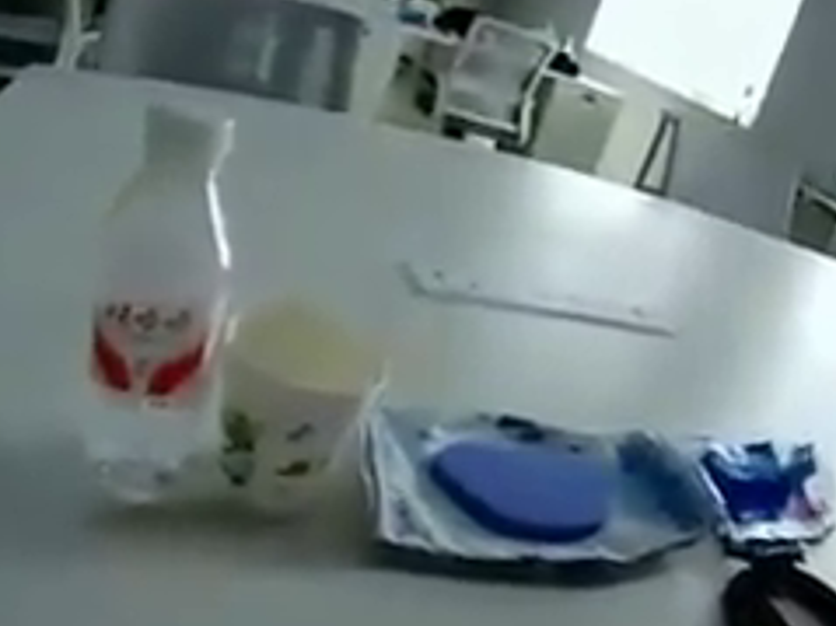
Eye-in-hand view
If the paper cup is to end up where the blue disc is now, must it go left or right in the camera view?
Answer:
right
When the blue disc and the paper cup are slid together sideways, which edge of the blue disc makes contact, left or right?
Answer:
left
